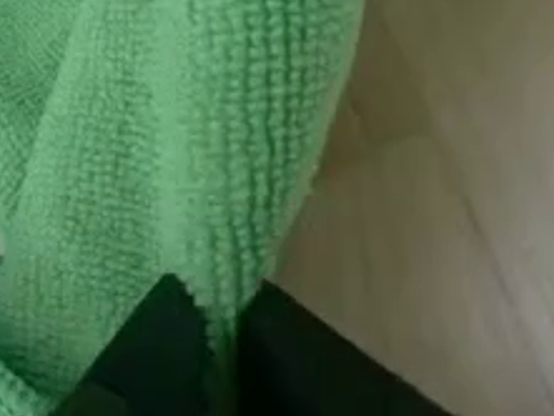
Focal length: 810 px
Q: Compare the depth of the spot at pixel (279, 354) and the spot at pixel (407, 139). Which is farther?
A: The spot at pixel (407, 139).
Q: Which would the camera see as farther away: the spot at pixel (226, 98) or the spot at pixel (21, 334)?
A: The spot at pixel (21, 334).
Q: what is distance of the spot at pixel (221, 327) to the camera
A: About 9.6 cm.
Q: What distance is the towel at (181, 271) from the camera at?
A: About 10.0 cm.
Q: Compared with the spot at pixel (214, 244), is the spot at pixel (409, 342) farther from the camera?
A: Yes.
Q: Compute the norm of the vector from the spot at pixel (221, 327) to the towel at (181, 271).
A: About 0.9 cm.
